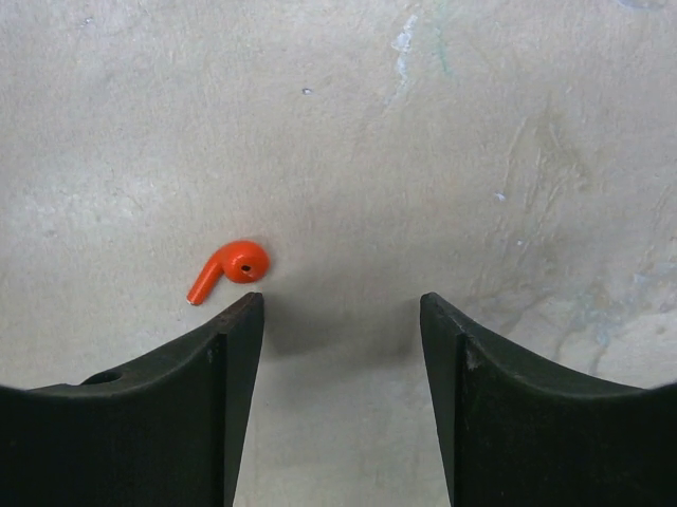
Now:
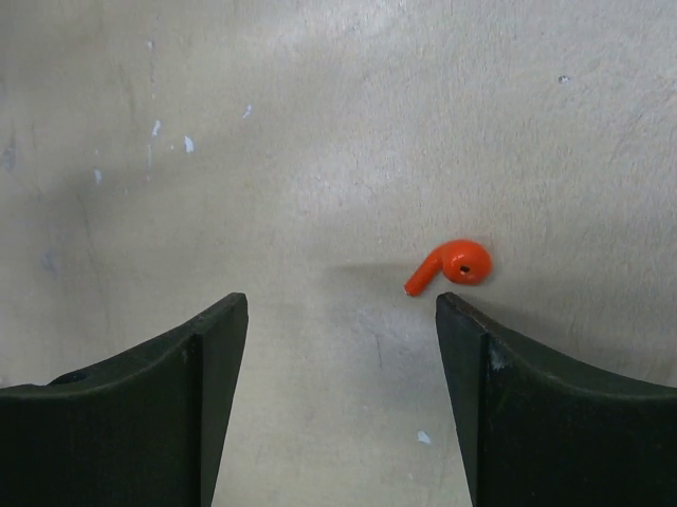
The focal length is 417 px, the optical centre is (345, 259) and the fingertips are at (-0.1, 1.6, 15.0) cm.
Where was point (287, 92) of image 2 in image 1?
[2, 88]
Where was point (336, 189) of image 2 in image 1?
[90, 202]
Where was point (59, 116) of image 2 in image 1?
out of view
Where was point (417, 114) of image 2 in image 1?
[175, 119]
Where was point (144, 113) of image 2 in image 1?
out of view
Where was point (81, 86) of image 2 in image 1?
out of view
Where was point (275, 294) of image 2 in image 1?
[21, 337]
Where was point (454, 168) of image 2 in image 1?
[221, 172]
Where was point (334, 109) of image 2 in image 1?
[74, 111]
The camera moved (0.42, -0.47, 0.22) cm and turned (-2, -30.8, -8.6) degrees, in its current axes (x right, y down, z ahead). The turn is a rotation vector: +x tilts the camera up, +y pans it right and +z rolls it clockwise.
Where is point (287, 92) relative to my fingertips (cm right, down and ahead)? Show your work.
Match in image 1: (2, 88)
Lens distortion: too large to triangulate
Depth ~ 16.2 cm
Right of the camera = (x - centre x) * depth / focal length = (287 - 345) * 16.2 / 417 = -2.3 cm
Down from the camera = (y - centre y) * depth / focal length = (92 - 259) * 16.2 / 417 = -6.5 cm
From the fingertips = (right, down, depth) - fingertips = (-2.3, -6.5, 16.2) - (-0.1, 1.6, 15.0) = (-2.2, -8.1, 1.2) cm
Between the fingers? no
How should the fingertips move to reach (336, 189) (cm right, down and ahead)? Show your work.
Match in image 1: (90, 202)
Lens distortion: small, but the shift is too small to rely on once the turn is undone
Depth ~ 16.2 cm
Right of the camera = (x - centre x) * depth / focal length = (336 - 345) * 16.2 / 417 = -0.3 cm
Down from the camera = (y - centre y) * depth / focal length = (189 - 259) * 16.2 / 417 = -2.7 cm
From the fingertips = (right, down, depth) - fingertips = (-0.3, -2.7, 16.2) - (-0.1, 1.6, 15.0) = (-0.2, -4.3, 1.2) cm
Between the fingers? no
